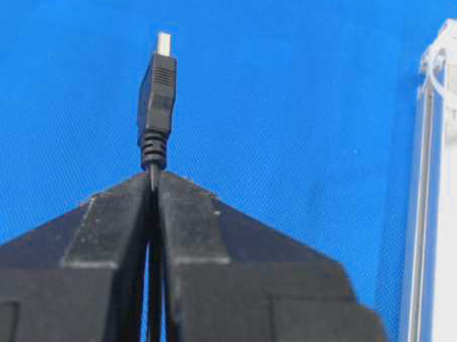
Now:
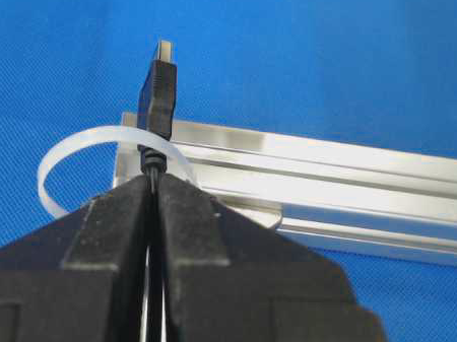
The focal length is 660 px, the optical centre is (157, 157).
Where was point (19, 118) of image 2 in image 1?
[345, 19]
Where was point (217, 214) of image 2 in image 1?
on the gripper
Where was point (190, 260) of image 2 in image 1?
on the gripper
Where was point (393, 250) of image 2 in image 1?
out of view
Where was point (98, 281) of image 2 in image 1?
on the gripper
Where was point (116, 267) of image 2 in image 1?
on the gripper
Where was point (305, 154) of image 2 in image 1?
out of view
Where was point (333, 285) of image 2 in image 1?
on the gripper
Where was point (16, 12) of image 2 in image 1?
out of view
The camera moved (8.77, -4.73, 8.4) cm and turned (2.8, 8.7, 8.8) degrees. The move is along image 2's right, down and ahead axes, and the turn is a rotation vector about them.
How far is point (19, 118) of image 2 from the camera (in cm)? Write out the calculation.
Same point in image 1: (345, 19)
Lens distortion: small
With the camera's turn undone = (345, 19) rotated by (-2.8, -8.7, -8.8) degrees = (220, 37)
Shift in x = 220 - 19 = 201 px
Pixels from centre = 220 - 157 = 63 px
Depth = (focal length × move right - pixels from centre × move ahead) / shift = (660 × 8.77 - 63 × 8.4) / 201 = (5788.2 - 529.2) / 201 = 5259 / 201 = 26.2 cm
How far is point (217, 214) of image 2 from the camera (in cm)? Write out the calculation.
Same point in image 1: it moves with the camera, so can't triangulate
Depth by eye ≈ 12.0 cm
